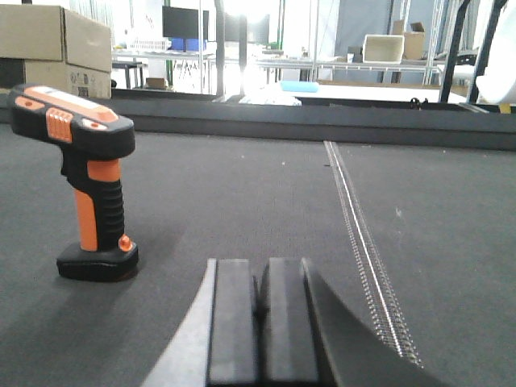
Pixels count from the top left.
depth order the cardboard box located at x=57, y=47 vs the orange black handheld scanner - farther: The cardboard box
